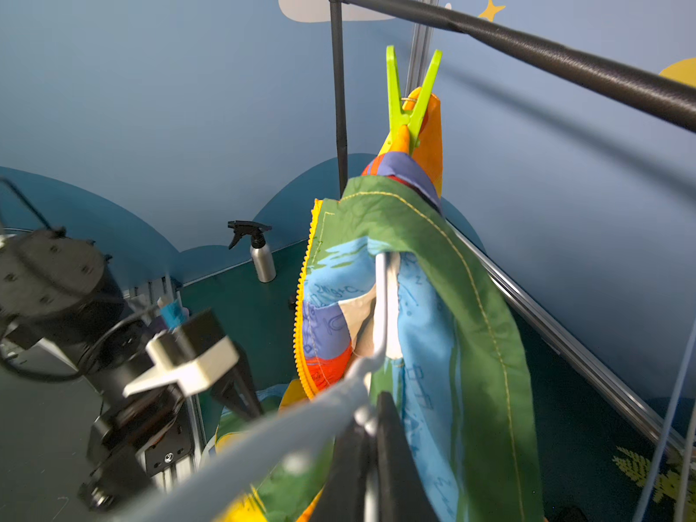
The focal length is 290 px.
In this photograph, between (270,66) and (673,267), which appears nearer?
(673,267)

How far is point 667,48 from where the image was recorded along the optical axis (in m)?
0.353

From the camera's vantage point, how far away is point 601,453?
54.8 centimetres

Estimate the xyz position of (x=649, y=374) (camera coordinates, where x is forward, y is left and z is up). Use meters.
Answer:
(0.523, -0.563, -0.198)

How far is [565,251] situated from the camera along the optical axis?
585 mm

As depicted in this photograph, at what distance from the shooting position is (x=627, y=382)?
1.852 feet

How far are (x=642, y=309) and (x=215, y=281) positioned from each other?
0.931 meters

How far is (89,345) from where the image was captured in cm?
25.0

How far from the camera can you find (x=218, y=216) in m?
0.754

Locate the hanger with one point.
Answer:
(381,308)

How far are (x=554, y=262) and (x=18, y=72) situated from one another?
1005mm

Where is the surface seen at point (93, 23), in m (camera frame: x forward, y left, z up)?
(0.461, 0.396, 0.345)

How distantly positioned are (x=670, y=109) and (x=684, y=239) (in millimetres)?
449

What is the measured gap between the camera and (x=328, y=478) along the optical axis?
0.067m

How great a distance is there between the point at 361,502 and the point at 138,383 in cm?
24.9

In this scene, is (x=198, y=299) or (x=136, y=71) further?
(x=198, y=299)

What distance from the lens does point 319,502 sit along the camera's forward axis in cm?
6.2

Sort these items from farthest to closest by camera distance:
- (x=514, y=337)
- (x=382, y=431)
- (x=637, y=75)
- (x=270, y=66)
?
(x=270, y=66) > (x=637, y=75) > (x=514, y=337) > (x=382, y=431)
